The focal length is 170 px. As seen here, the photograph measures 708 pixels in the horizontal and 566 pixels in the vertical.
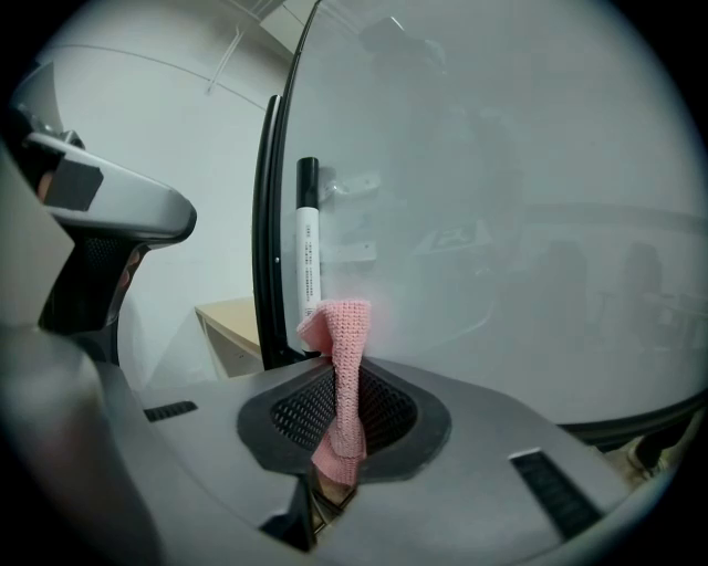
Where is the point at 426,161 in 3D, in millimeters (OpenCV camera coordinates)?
(38, -60, 72)

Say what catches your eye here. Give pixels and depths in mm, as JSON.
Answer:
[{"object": "pink cloth", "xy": [345, 333], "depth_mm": 95}, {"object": "marker", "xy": [306, 255], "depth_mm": 108}]

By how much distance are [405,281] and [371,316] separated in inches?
1.17

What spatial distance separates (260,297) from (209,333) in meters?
0.81

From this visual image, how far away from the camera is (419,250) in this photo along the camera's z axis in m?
0.08

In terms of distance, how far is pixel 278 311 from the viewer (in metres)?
0.16

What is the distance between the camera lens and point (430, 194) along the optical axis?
7.3 cm

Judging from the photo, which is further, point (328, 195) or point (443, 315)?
point (328, 195)

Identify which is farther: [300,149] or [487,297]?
[300,149]

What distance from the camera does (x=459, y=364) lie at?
7.0 centimetres

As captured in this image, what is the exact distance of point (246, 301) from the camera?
74.7cm

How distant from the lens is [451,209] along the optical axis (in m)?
0.07

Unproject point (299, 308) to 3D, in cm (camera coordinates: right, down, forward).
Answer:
(-3.8, 2.1, 11.4)

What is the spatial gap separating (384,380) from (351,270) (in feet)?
0.21

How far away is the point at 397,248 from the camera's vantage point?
0.09 metres

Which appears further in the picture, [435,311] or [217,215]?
[217,215]

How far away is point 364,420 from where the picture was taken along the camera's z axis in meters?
0.08

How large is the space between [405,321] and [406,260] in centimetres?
3.2
